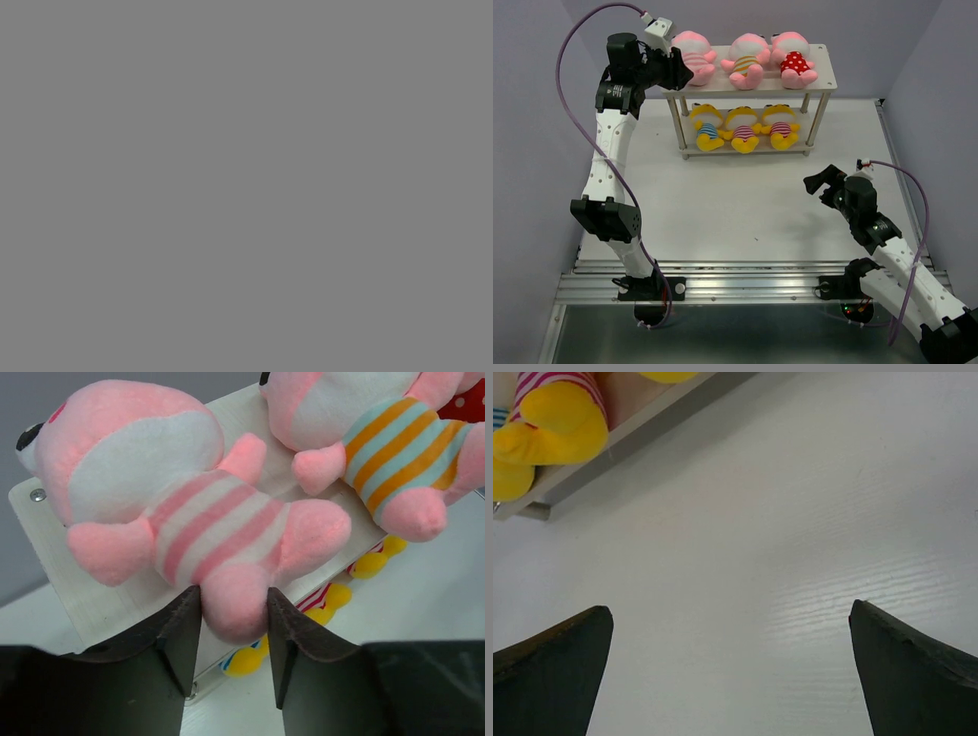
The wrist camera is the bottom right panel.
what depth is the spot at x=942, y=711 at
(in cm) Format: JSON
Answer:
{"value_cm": 8.0}
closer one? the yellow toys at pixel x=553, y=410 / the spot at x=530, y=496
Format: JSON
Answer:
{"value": "yellow toys at pixel x=553, y=410"}
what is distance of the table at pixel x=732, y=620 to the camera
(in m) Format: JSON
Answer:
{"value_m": 0.345}
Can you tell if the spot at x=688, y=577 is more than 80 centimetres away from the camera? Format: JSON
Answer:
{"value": false}
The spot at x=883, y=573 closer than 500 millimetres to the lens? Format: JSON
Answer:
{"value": true}
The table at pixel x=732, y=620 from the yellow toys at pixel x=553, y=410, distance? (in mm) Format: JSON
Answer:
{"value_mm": 213}
